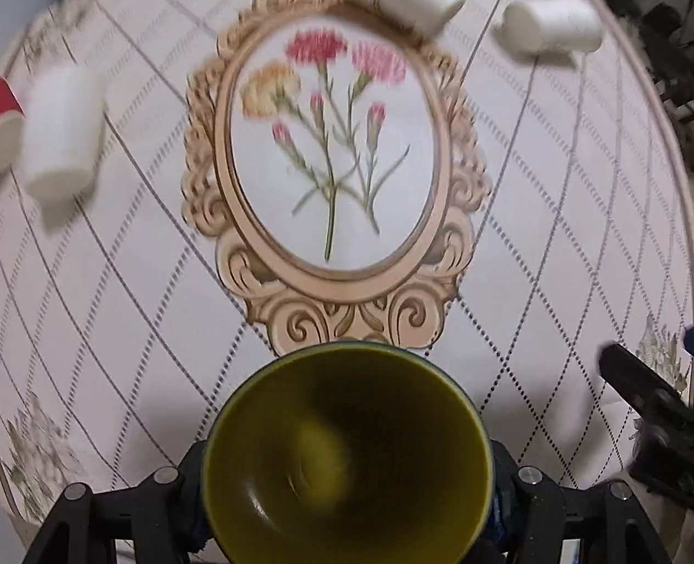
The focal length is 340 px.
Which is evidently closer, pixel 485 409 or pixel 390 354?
pixel 390 354

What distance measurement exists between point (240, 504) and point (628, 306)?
32.6 centimetres

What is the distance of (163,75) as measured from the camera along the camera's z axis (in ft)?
0.690

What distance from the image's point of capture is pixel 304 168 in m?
0.213

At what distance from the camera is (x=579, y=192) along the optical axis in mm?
229

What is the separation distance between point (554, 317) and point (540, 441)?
99 millimetres

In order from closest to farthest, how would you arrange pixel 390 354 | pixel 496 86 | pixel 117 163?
pixel 390 354 → pixel 117 163 → pixel 496 86

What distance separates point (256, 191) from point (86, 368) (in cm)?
18.3

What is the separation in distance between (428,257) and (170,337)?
0.582ft

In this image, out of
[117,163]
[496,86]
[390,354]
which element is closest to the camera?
[390,354]

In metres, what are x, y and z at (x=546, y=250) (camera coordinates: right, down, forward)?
(0.149, -0.027, 0.222)

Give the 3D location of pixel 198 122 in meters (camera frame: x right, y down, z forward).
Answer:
(-0.106, -0.118, 0.210)

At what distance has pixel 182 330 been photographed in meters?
0.201

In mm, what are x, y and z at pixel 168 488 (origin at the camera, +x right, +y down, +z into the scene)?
(-43, 48, 61)

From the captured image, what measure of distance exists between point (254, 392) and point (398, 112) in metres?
0.214

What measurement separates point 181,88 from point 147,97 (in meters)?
0.031

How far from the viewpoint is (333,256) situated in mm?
211

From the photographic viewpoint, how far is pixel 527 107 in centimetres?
23.0

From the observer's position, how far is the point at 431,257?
21.5cm

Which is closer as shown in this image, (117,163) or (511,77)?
(117,163)

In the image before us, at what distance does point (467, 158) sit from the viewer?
222mm

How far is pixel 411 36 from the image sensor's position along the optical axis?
0.742 ft
